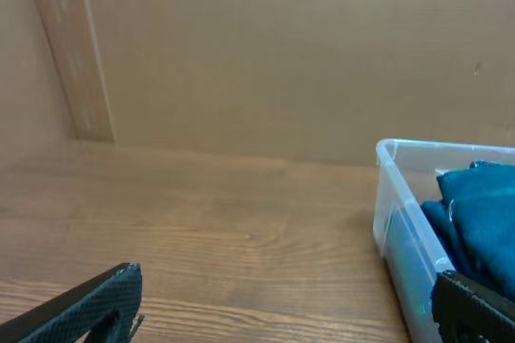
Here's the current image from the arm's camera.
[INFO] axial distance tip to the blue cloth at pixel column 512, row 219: 19.1 centimetres
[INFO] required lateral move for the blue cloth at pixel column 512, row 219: right
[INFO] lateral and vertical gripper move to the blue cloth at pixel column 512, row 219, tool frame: right: 22.8 centimetres, down: 11.0 centimetres
